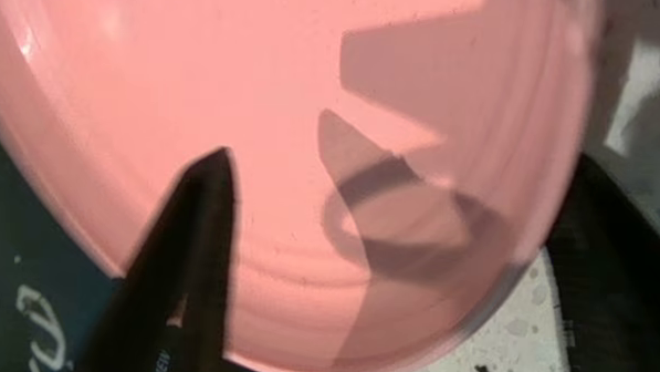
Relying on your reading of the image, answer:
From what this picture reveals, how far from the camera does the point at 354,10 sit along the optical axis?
15.3 centimetres

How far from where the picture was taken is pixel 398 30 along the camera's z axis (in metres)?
0.147

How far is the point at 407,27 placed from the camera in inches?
5.71

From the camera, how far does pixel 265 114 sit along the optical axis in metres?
0.178

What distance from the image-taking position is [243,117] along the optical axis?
18.3 centimetres

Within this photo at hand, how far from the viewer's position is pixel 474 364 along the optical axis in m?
0.164

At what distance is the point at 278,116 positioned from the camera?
0.175 metres
